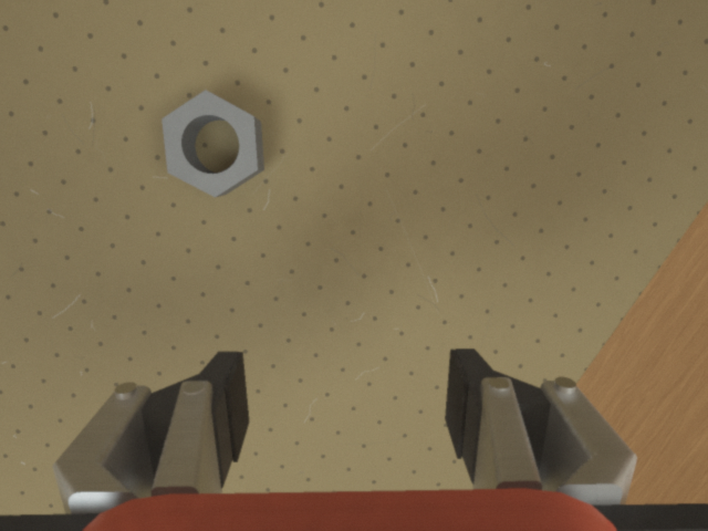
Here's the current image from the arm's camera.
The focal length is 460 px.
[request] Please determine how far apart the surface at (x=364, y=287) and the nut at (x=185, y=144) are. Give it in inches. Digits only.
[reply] 3.5
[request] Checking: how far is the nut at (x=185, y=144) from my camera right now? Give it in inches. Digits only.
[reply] 6.6
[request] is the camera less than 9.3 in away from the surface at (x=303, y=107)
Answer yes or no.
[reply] Yes
